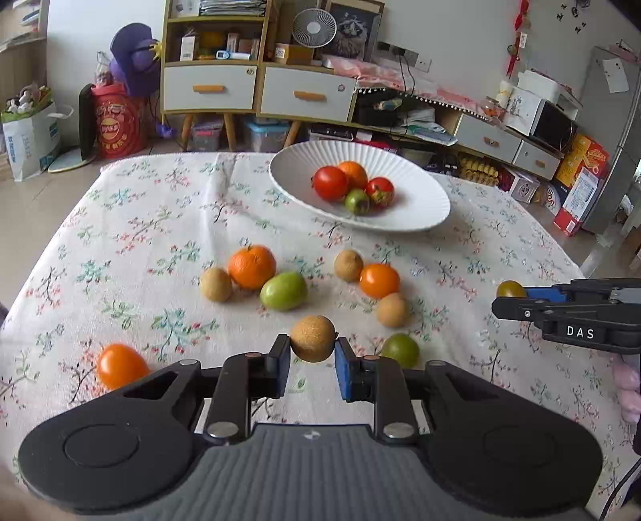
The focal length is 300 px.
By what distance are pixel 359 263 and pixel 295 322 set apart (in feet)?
0.249

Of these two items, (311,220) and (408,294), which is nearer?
(408,294)

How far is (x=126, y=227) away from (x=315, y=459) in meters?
0.301

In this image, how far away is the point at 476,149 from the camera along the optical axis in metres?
1.267

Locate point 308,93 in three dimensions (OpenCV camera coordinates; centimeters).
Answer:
(-1.4, -70.3, 101.1)

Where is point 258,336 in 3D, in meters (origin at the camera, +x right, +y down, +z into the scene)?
(-0.038, 0.044, 0.208)

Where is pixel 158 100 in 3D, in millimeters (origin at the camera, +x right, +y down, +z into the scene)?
(-667, -758, 1015)

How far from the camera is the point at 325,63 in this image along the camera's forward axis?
101.5cm

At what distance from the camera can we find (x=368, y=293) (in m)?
0.243

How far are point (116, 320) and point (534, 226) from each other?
2.109ft

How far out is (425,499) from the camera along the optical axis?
3.8cm

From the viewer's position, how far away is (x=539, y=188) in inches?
59.15

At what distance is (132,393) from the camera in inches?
2.82

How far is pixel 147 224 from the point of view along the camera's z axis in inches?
10.77

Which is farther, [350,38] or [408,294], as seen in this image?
[350,38]

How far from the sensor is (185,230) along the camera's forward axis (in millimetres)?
275

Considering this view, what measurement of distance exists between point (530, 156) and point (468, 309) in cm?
171.0

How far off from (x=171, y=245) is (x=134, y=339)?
0.104m

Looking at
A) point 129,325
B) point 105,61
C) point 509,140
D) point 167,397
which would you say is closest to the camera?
point 167,397

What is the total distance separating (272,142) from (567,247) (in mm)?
1718

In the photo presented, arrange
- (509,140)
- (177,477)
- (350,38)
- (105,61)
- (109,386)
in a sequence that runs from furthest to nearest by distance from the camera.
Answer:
1. (509,140)
2. (350,38)
3. (105,61)
4. (109,386)
5. (177,477)

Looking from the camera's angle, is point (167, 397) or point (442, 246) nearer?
point (167, 397)

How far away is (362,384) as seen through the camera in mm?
100
